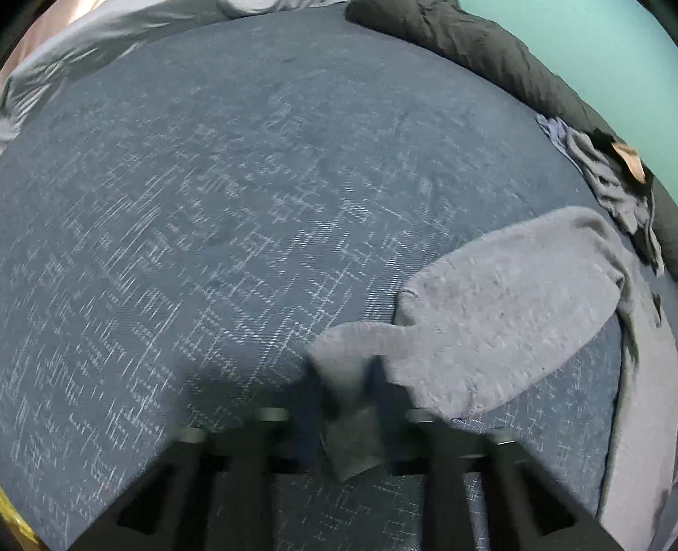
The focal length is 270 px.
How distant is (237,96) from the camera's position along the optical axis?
0.758ft

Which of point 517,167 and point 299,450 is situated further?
point 517,167

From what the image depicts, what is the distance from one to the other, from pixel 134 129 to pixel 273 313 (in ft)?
0.774

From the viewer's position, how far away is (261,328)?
0.139m

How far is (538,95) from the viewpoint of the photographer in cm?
46.7

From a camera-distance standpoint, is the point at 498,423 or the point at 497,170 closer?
the point at 498,423

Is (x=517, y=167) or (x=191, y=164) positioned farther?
(x=517, y=167)

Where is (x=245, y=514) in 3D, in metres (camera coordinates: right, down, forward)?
(-0.020, 0.048, 0.038)

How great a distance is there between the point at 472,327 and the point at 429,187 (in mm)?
135

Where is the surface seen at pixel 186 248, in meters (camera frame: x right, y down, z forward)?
(-0.093, -0.018, 0.148)

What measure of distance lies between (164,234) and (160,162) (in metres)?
0.076

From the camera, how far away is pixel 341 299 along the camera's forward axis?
0.513ft

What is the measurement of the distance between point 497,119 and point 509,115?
9.5cm

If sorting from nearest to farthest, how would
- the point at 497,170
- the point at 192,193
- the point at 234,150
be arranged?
the point at 192,193, the point at 234,150, the point at 497,170

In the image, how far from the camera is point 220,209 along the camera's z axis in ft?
0.541

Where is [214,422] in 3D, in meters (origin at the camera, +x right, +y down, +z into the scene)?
(-0.062, 0.071, 0.111)

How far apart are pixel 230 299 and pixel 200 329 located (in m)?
0.023

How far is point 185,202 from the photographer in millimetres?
162

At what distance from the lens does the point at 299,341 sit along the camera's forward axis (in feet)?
0.461

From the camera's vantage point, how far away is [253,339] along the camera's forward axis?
135mm

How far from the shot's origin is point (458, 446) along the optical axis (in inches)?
2.35

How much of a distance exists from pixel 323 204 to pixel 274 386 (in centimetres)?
12.1

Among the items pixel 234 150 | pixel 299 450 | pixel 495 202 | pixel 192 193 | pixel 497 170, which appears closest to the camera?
pixel 299 450
